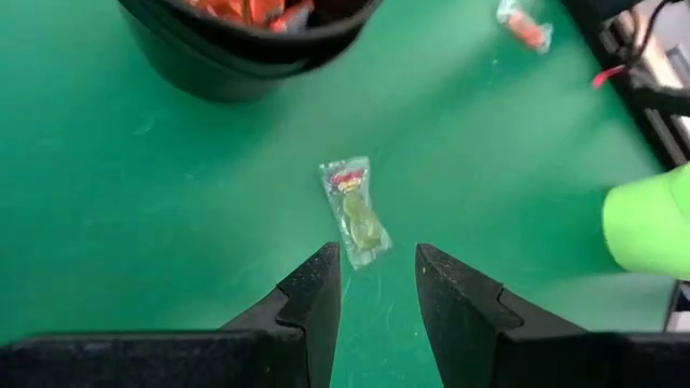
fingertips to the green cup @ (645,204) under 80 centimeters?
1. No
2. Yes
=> 2.
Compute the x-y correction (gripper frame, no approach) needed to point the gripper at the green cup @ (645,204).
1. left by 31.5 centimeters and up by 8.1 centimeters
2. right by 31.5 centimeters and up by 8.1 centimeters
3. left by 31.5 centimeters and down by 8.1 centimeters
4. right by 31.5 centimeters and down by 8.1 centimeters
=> 4.
